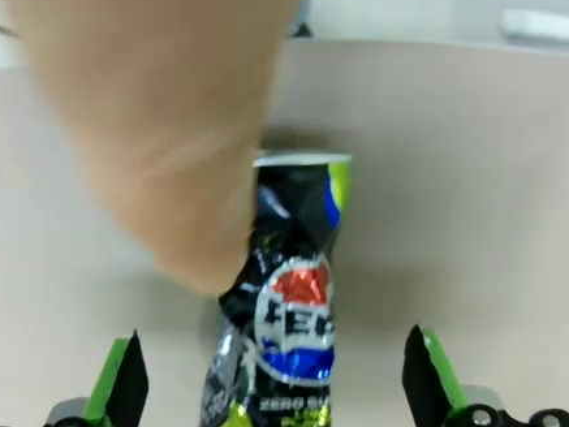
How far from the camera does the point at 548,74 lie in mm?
169

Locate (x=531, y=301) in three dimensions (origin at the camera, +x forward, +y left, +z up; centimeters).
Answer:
(18.6, -10.8, -3.7)

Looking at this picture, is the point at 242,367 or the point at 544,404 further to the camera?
the point at 544,404

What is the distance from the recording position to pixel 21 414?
0.650 feet

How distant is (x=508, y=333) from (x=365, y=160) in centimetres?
9.9

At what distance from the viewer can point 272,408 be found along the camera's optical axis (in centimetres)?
14.5

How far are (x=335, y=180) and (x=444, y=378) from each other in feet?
0.199

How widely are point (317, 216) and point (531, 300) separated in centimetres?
11.8

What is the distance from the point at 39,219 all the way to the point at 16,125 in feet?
0.133

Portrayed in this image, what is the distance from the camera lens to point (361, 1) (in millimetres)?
992

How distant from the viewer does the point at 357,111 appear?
172mm

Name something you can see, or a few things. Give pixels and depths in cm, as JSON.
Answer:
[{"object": "can", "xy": [284, 322], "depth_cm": 14.0}]

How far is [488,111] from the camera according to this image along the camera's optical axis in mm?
172

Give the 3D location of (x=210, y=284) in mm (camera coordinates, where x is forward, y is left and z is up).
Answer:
(139, 22, -21)

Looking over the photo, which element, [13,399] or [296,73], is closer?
[296,73]

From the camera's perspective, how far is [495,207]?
0.179 metres

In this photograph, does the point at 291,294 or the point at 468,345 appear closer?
the point at 291,294

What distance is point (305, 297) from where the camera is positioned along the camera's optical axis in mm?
137
